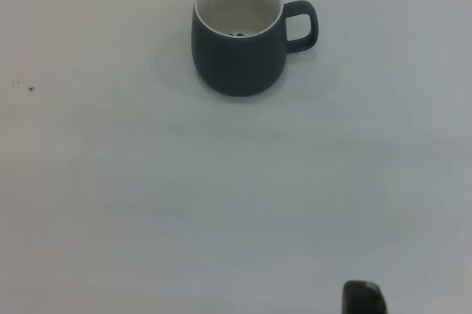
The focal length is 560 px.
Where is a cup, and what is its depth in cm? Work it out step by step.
Location: (241, 45)
Edge pixels: (193, 14), (285, 57)
Size in pixels = √((285 - 193)² + (57 - 14)²) = 102 px
True size ≈ 9.7 cm
Distance from the camera = focal length × true size / size in pixels = 560 × 9.7 / 102 = 53.3 cm
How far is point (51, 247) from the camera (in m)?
0.49
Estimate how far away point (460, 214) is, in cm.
51.4
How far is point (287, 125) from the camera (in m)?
0.55
